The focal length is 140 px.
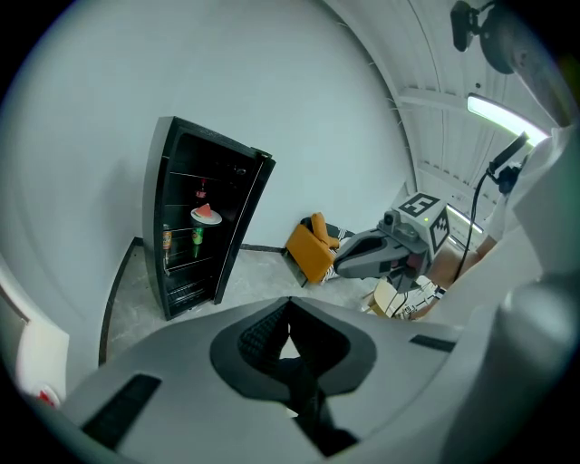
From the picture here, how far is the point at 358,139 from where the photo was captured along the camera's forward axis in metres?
1.273

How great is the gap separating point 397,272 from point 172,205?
0.842 metres

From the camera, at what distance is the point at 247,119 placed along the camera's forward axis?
770mm

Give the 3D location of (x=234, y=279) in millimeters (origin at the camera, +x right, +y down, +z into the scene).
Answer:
(-487, 424, 1137)

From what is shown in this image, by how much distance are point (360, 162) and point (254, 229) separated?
1514 mm

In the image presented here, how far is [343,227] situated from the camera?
81.02 inches

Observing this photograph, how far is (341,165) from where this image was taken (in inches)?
54.97

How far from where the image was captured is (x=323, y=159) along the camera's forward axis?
4.121 ft

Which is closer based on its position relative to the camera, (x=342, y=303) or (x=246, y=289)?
(x=246, y=289)

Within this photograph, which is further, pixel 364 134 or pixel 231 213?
pixel 364 134

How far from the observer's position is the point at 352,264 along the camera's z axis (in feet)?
0.555

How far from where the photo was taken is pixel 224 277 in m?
0.782

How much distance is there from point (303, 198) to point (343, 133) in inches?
31.42

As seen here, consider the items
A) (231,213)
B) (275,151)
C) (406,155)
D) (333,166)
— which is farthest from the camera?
(406,155)

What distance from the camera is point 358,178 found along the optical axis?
163.3cm

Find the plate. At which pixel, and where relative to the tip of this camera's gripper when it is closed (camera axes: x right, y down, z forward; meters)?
[215,219], offset (-0.367, -0.114, 0.508)

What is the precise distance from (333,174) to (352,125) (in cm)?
57.6

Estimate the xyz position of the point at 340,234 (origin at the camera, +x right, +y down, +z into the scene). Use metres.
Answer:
(0.794, 0.032, 2.039)
